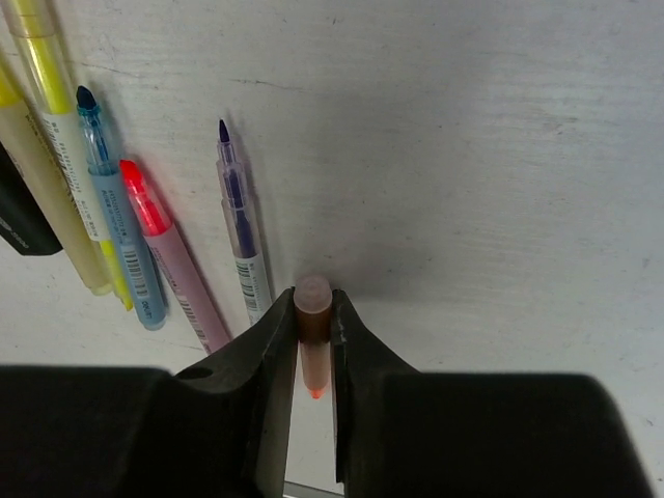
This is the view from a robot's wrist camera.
Q1. How far is the point at [153, 196] from where the picture was taken (centimetres)? Digits only.
A1. 13.3

Q2. What distance separates the pen @ [313, 295] from the camera (centimetres)? Digits only.
A2. 13.1

Q3. How far is the point at [576, 312] from where the picture was taken (centimetres)? Digits only.
A3. 13.4

Q4. Which has the lower depth value, the point at [529, 16] or the point at [317, 161]?
A4. point at [529, 16]

